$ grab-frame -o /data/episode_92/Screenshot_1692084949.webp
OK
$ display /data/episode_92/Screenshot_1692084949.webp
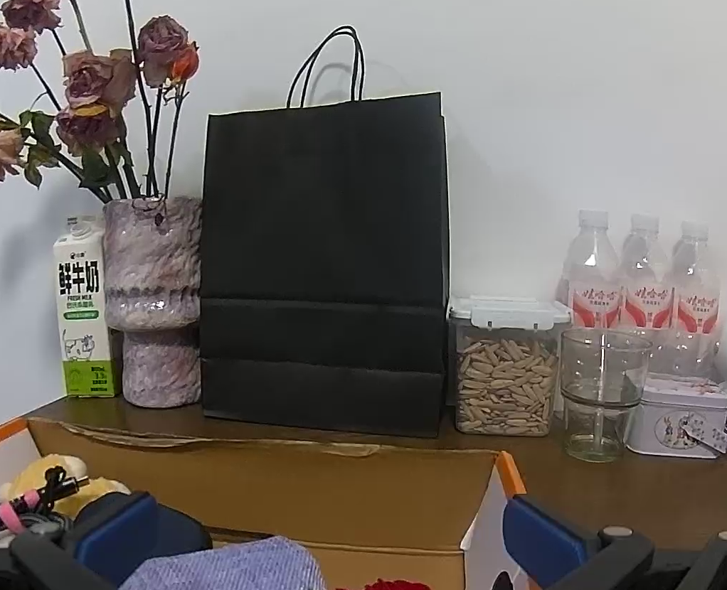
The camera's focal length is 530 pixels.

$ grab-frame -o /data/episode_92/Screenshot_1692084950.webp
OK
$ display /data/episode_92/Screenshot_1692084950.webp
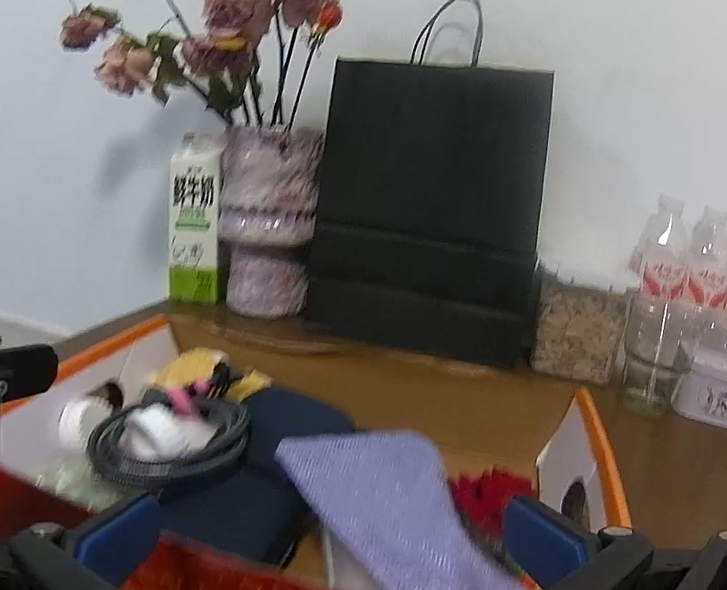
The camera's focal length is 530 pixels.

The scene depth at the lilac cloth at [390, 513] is 22.8 centimetres.
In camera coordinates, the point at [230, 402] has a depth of 29.1 centimetres.
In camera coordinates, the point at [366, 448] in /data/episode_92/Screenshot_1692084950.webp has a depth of 27.6 centimetres.
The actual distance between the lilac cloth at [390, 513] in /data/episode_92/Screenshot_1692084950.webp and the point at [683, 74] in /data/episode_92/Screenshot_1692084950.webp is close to 62.8 centimetres.
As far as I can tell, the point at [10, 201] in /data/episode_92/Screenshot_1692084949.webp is 73.4 centimetres from the camera.
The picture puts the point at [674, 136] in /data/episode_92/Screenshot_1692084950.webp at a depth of 55.7 centimetres.
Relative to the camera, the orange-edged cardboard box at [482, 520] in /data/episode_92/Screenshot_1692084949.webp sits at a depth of 27.5 centimetres.
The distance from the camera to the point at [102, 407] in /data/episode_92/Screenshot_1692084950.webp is 30.7 centimetres.
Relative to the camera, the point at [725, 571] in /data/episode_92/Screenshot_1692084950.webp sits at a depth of 6.7 centimetres.
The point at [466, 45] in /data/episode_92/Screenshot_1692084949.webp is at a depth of 56.6 centimetres.
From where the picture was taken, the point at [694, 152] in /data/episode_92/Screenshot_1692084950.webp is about 55.2 centimetres away.
